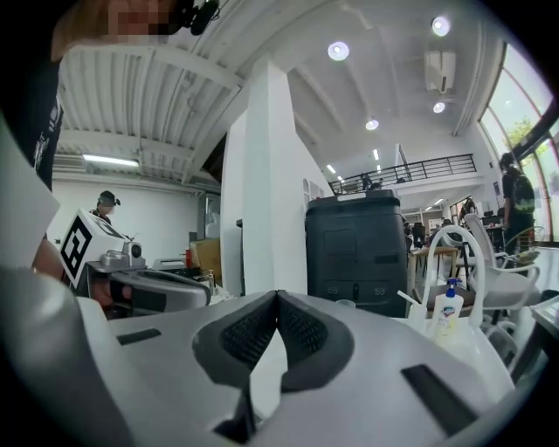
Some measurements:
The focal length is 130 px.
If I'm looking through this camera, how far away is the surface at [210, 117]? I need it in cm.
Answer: 142.9 centimetres
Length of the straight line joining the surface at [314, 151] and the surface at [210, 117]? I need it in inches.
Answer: 200.1 inches
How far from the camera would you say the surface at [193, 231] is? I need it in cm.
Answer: 324.5 centimetres
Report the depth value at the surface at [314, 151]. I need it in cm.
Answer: 543.7 centimetres
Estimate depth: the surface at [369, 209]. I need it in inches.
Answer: 22.2 inches
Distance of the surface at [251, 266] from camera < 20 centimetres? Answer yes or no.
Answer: No
